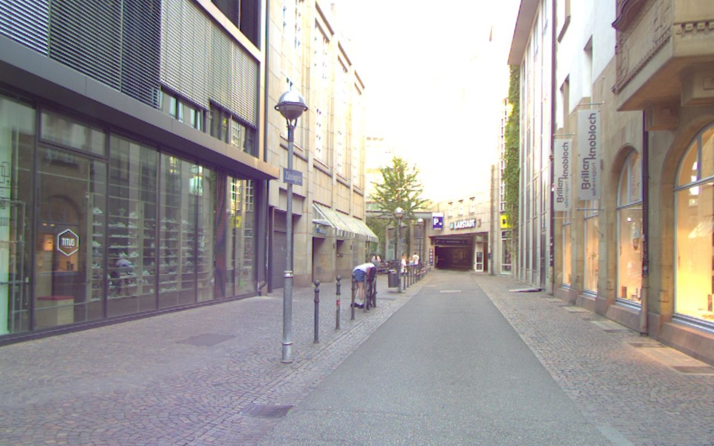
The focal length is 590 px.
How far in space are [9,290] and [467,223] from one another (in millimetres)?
43035

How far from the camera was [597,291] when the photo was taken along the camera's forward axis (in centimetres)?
1511

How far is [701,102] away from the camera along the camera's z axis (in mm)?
8891

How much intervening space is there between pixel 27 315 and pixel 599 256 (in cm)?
1267

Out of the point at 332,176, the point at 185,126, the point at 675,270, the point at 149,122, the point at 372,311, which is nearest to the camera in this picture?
the point at 675,270

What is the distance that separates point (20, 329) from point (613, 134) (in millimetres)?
12546

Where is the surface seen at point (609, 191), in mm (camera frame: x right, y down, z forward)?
(5934, -701, 14833)

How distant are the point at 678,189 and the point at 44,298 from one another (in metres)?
11.3

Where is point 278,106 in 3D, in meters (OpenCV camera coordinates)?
(-1.13, -1.59, 8.40)

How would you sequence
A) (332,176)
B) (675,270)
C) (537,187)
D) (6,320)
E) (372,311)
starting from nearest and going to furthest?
(6,320), (675,270), (372,311), (537,187), (332,176)

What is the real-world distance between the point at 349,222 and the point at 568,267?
1619cm

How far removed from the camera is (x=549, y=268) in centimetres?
2308

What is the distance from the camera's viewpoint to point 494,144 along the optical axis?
45.8 metres

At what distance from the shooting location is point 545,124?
2369 cm

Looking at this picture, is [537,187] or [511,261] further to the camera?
[511,261]

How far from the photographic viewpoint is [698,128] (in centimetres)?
984

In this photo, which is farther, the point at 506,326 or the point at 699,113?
the point at 506,326

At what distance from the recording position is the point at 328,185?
3173 cm

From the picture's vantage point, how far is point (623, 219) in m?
14.8

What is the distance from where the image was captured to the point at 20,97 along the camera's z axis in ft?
31.0

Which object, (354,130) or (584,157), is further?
(354,130)

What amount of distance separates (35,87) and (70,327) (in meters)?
3.93

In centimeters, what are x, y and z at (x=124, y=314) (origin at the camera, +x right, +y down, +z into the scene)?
(-477, 181, 1164)
